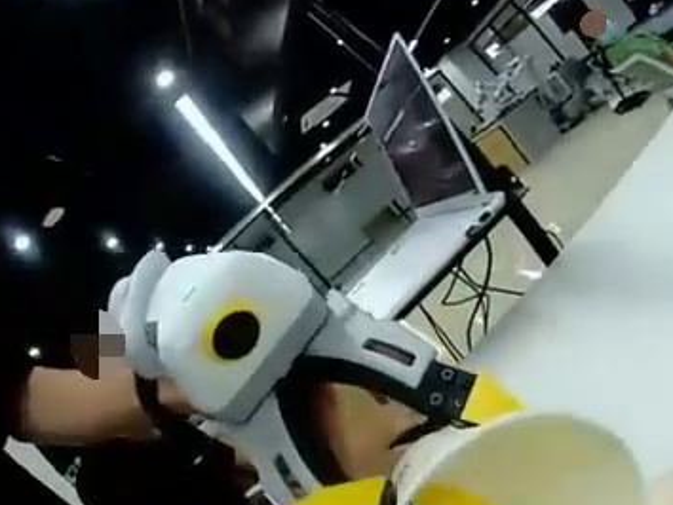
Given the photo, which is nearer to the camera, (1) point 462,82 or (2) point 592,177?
(2) point 592,177

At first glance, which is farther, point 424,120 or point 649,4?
point 649,4

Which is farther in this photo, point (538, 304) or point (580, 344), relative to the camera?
point (538, 304)

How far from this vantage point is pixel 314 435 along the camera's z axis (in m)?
0.195

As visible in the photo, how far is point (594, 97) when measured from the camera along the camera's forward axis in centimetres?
392.1

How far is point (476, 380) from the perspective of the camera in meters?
0.156

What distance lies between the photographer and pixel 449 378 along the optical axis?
0.159 metres

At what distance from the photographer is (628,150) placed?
7.649 feet

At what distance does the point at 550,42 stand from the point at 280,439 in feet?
18.786

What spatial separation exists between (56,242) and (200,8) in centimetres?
330.8

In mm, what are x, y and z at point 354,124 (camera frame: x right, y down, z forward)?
(204, -1688, 5063)

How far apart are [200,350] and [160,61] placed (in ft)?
9.782

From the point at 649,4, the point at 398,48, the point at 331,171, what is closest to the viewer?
the point at 398,48

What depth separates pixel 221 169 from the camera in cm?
433.1

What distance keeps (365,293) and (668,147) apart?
62.2 cm

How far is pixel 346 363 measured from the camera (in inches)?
7.26

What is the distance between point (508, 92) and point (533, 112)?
0.580 meters

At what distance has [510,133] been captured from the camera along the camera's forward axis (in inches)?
163.07

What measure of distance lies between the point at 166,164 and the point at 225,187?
43.44 inches

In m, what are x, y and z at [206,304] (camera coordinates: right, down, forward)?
(-0.053, 0.020, 0.155)

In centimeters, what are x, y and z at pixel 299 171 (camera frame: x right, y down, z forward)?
(-48.5, -102.7, 501.5)

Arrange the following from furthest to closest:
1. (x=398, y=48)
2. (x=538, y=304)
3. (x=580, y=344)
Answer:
1. (x=538, y=304)
2. (x=398, y=48)
3. (x=580, y=344)

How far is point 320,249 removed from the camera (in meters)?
5.195
